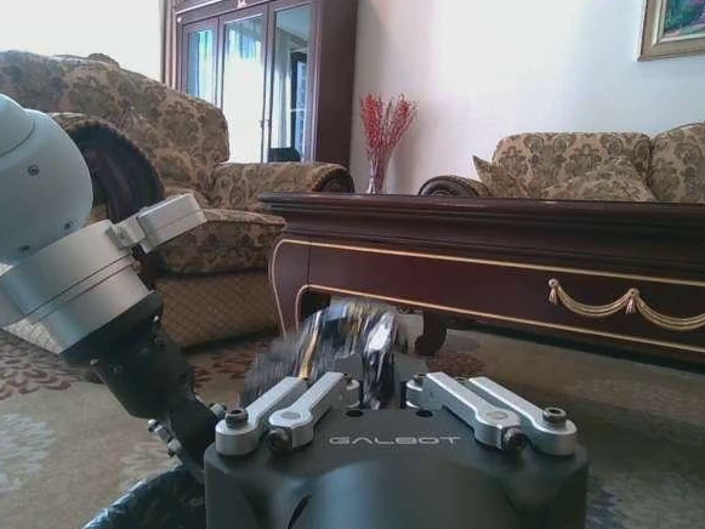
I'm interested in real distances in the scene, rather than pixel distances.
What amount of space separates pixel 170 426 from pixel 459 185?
1915 millimetres

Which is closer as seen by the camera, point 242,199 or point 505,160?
point 242,199

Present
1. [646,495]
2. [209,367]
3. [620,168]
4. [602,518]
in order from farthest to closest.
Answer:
[620,168] → [209,367] → [646,495] → [602,518]

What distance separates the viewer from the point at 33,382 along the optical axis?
3.946ft

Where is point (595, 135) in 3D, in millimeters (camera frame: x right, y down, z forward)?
(1192, -636, 2313)

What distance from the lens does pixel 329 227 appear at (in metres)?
0.99

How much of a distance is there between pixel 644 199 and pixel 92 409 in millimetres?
2178

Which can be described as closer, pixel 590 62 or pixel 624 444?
pixel 624 444

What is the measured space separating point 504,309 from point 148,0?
3982mm

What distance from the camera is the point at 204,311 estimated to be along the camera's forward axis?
146.7 centimetres

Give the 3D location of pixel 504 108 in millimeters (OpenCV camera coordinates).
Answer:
(909, -937, 2832)

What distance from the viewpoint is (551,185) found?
2.36 m

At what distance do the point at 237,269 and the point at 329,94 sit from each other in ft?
6.70

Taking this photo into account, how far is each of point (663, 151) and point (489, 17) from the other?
133.3 centimetres

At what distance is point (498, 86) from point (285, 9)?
1.54 m

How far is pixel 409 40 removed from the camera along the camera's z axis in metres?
3.15

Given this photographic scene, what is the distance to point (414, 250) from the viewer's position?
884 mm

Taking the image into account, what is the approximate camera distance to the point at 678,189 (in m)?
2.09

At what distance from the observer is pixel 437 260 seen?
0.86 m

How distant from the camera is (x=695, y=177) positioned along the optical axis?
6.766 feet

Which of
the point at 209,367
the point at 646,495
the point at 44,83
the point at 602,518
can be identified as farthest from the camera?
the point at 44,83

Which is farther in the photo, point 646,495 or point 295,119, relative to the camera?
point 295,119

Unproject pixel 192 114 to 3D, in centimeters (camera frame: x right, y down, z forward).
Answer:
(-69.7, -65.3, 205.7)
